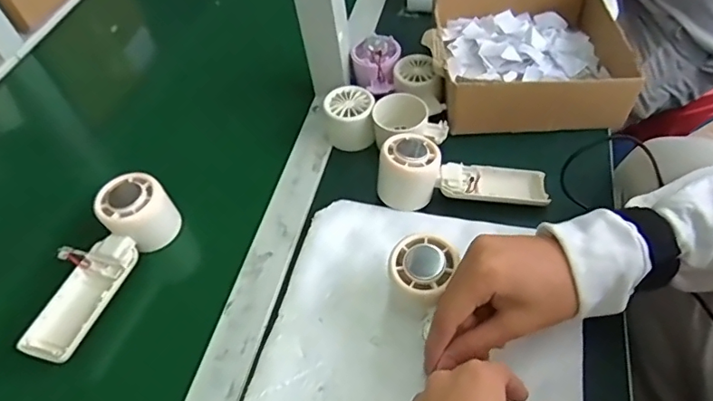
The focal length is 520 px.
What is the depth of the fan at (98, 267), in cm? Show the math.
Endpoints: (161, 184), (16, 349)
Real size ~ 19.0 cm
Size in pixels = sqrt((161 - 16)**2 + (349 - 184)**2) = 220 px
Depth = focal length * real size / size in pixels = 520 * 19.0 / 220 = 44.9 cm
